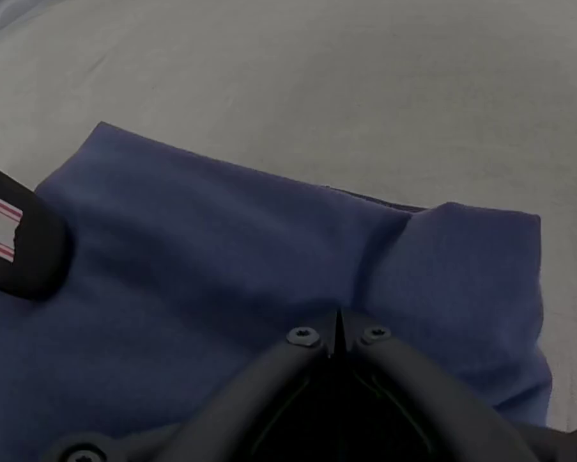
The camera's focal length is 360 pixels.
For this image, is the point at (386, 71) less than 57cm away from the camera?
yes

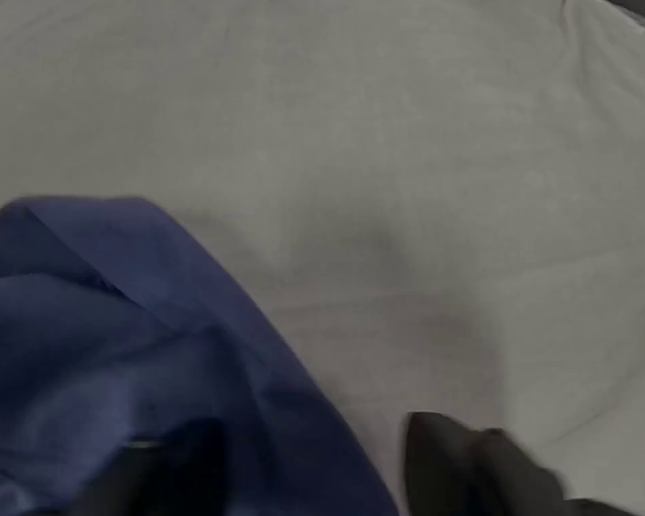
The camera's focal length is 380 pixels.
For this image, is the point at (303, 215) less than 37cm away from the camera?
yes

